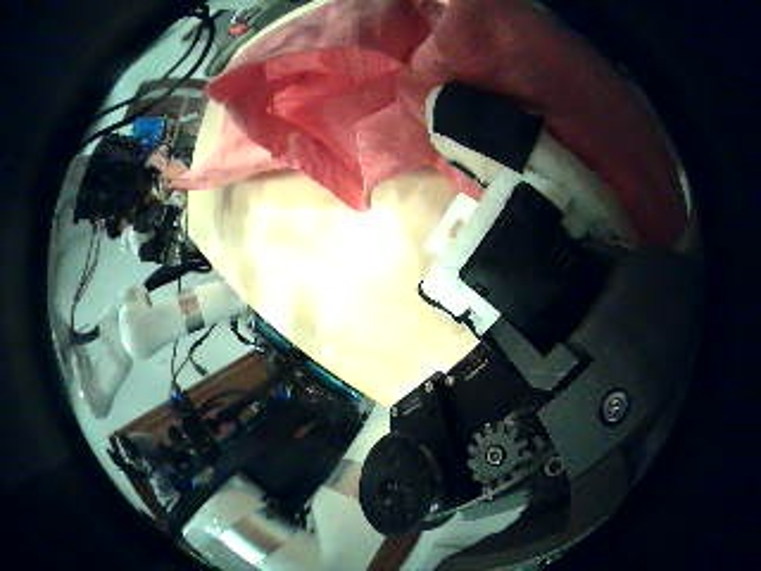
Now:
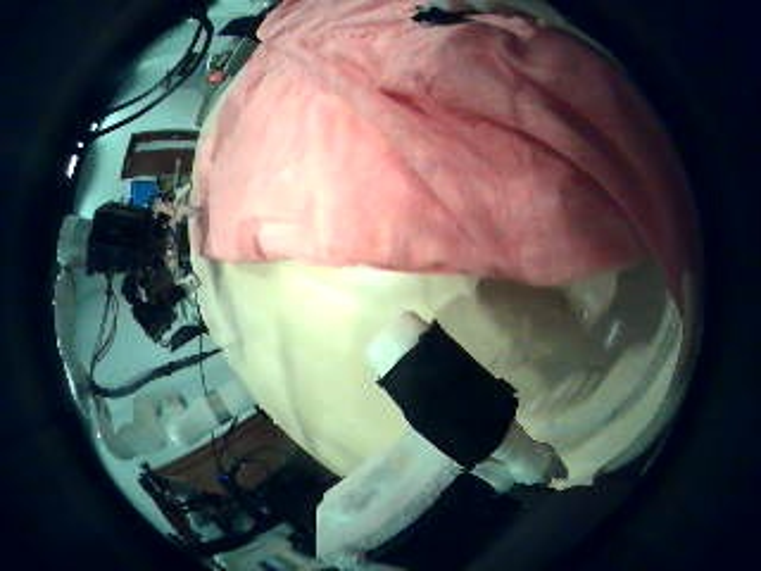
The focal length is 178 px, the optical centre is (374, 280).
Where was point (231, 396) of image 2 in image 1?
[209, 295]
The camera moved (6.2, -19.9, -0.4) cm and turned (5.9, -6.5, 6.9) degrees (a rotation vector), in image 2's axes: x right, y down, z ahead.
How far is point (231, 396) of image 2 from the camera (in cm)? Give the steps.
Match in image 1: (209, 295)
Lens distortion: too large to triangulate
Depth by eye ≈ 33.5 cm
